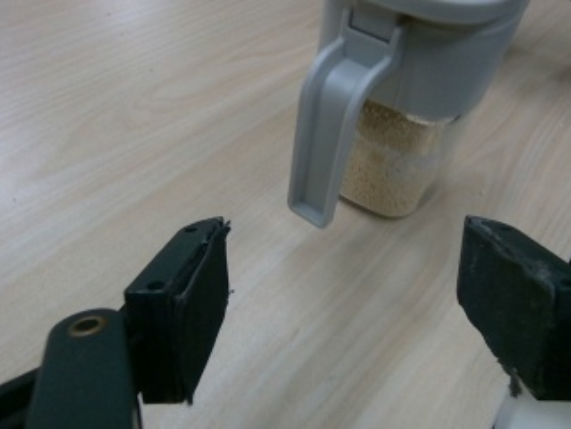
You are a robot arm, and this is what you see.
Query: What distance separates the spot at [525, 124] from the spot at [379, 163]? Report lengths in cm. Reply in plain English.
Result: The straight-line distance between the spot at [525, 124] and the spot at [379, 163] is 15.6 cm.
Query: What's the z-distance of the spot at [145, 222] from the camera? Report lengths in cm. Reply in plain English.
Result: The spot at [145, 222] sits 20.1 cm from the camera.
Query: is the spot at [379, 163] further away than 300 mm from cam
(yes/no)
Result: no
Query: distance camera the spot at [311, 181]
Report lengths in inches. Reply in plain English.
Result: From the viewpoint of this photo, the spot at [311, 181] is 6.5 in away.
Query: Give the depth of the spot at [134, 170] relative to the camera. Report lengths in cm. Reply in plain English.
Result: Along the camera's viewing axis, the spot at [134, 170] is 22.3 cm out.
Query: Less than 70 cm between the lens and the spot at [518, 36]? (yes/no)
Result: yes
